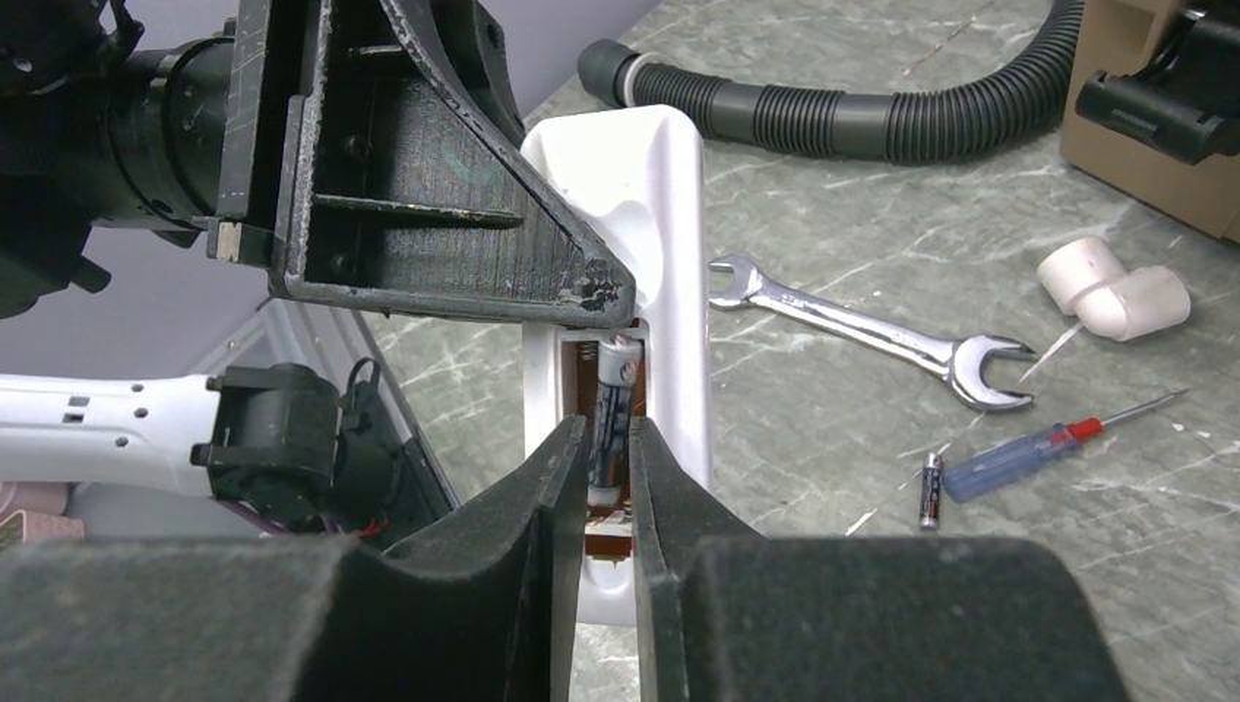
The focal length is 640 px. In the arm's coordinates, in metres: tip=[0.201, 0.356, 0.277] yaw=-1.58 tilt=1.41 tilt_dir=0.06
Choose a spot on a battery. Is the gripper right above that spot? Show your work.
Battery: pixel (617, 350)
Spot straight below the gripper: (795, 597)
Gap right in the image ≈ 0.004 m
Gap up in the image ≈ 0.018 m
Image right, in the arm's axes = (cos(yaw), sin(yaw)) = (cos(-1.58), sin(-1.58)) = (-0.009, -1.000)
Image up, in the arm's axes = (-sin(yaw), cos(yaw)) = (1.000, -0.009)
Move = gap right × image right + gap up × image up = 0.004 × (-0.009, -1.000) + 0.018 × (1.000, -0.009) = (0.018, -0.004) m
Goal = tip + move = (0.201, 0.356) + (0.018, -0.004) = (0.219, 0.352) m
Length of the move = √(0.018² + (-0.004)²) = 0.018 m
Lined up (within 0.02 m)? 0.018 < 0.02, so yes
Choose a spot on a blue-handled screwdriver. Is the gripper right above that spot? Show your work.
Blue-handled screwdriver: pixel (1018, 457)
Spot straight below the gripper: (795, 597)
Gap right in the image ≈ 0.129 m
Gap up in the image ≈ 0.062 m
Image right, in the arm's axes = (cos(yaw), sin(yaw)) = (cos(-1.58), sin(-1.58)) = (-0.009, -1.000)
Image up, in the arm's axes = (-sin(yaw), cos(yaw)) = (1.000, -0.009)
Move = gap right × image right + gap up × image up = 0.129 × (-0.009, -1.000) + 0.062 × (1.000, -0.009) = (0.061, -0.130) m
Goal = tip + move = (0.201, 0.356) + (0.061, -0.130) = (0.262, 0.226) m
Length of the move = √(0.061² + (-0.130)²) = 0.144 m
Lined up (within 0.02 m)? 0.144 ≥ 0.02, so no
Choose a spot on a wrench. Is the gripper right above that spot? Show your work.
Wrench: pixel (949, 359)
Spot straight below the gripper: (795, 597)
Gap right in the image ≈ 0.110 m
Gap up in the image ≈ 0.129 m
Image right, in the arm's axes = (cos(yaw), sin(yaw)) = (cos(-1.58), sin(-1.58)) = (-0.009, -1.000)
Image up, in the arm's axes = (-sin(yaw), cos(yaw)) = (1.000, -0.009)
Move = gap right × image right + gap up × image up = 0.110 × (-0.009, -1.000) + 0.129 × (1.000, -0.009) = (0.128, -0.111) m
Goal = tip + move = (0.201, 0.356) + (0.128, -0.111) = (0.329, 0.245) m
Length of the move = √(0.128² + (-0.111)²) = 0.169 m
Lined up (within 0.02 m)? 0.169 ≥ 0.02, so no
